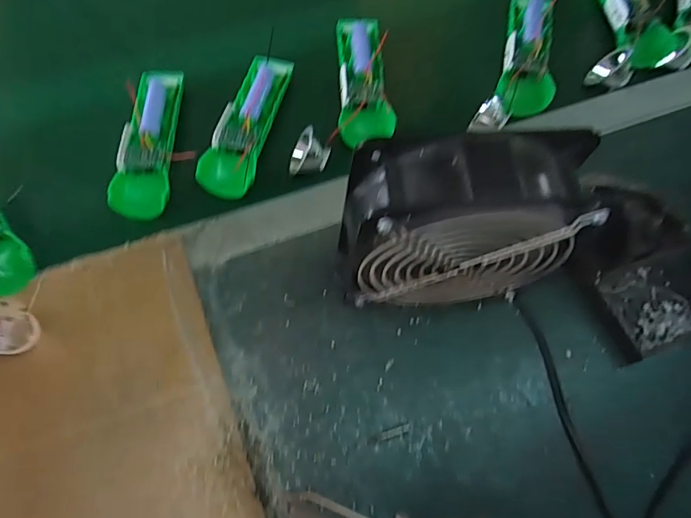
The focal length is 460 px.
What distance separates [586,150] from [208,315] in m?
0.278

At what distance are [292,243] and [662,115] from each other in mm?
338

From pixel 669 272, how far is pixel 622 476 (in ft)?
0.528

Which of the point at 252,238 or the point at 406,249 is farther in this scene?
the point at 252,238

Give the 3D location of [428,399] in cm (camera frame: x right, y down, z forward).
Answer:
(6.2, 10.8, 35.5)

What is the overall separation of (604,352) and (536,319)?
5.4cm

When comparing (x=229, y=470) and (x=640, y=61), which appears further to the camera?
(x=640, y=61)

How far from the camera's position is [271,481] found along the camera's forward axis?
0.318 m

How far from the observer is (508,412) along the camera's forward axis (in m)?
0.355

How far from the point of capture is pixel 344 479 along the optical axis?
32.5 centimetres

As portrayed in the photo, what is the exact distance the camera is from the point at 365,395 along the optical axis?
35.2 centimetres

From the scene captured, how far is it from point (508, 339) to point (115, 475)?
0.314m

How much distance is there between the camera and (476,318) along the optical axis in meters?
0.383

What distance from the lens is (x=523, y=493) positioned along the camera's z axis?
330mm

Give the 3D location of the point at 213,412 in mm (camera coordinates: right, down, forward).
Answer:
(-99, 114, 329)

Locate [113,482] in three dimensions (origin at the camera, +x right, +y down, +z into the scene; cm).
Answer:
(-16.6, 15.9, 30.6)

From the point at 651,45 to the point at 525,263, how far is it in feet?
0.948

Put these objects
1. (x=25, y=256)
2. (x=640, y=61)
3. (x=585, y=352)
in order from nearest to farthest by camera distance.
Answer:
(x=25, y=256) < (x=585, y=352) < (x=640, y=61)

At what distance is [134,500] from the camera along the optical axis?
11.87 inches

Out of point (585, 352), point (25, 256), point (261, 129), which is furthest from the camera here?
point (261, 129)

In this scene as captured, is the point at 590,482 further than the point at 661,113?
No

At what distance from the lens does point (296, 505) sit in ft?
0.952

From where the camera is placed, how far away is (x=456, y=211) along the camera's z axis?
0.849 feet
